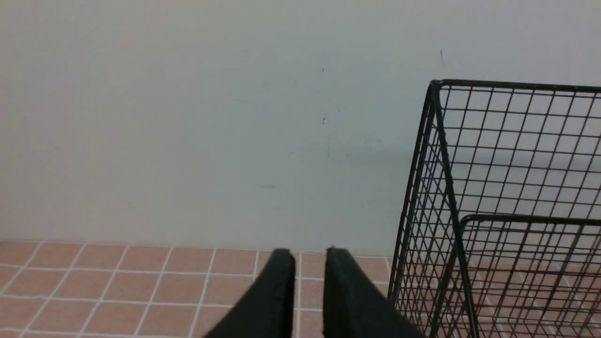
the spot at pixel (191, 215) distance to camera (cm)	47.1
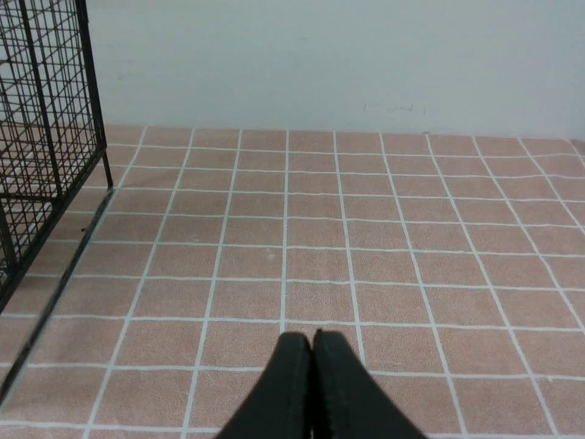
the spot at pixel (394, 180) distance to camera (cm)	50.6
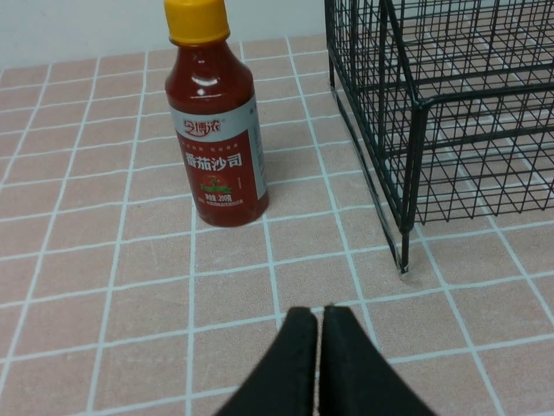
the spot at pixel (242, 284) distance to camera (cm)	31.4
